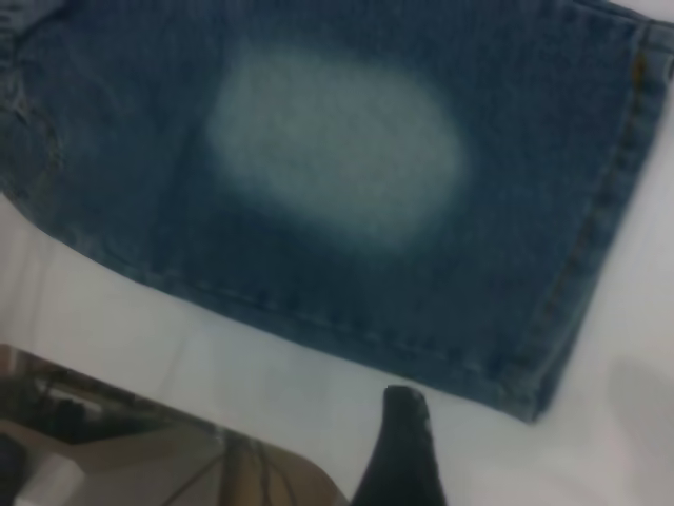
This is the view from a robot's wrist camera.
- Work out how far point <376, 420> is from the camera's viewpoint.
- 13.5 inches
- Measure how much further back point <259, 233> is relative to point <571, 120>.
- 3.4 inches
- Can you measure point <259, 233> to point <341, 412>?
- 4.7 inches
